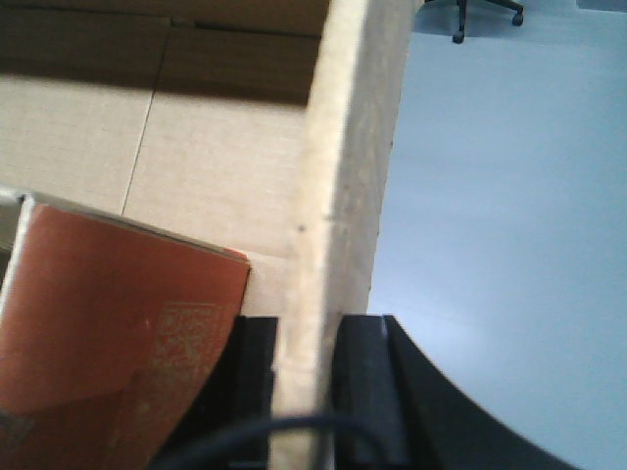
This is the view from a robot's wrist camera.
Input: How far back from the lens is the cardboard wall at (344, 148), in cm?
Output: ~9.9 cm
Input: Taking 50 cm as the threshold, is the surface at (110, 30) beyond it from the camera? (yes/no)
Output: no
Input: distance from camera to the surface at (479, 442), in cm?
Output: ~6.8 cm
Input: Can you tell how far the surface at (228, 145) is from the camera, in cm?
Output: ~29.4 cm
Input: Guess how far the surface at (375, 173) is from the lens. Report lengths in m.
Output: ~0.153 m
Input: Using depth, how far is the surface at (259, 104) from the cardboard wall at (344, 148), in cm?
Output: ~20.8 cm
